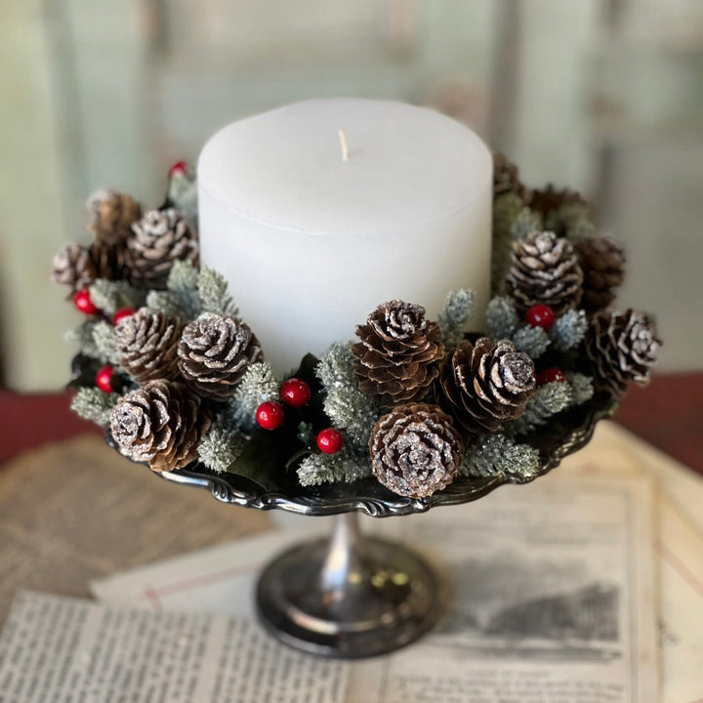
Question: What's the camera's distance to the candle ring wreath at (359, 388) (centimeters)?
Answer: 56.3 centimeters

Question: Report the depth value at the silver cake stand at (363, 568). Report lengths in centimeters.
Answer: 70.6 centimeters

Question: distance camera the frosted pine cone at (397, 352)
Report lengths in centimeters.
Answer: 54.9 centimeters

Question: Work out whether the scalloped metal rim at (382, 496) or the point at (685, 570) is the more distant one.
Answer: the point at (685, 570)

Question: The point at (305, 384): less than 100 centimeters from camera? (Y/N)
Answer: Y

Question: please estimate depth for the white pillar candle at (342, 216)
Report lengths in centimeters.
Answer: 57.9 centimeters

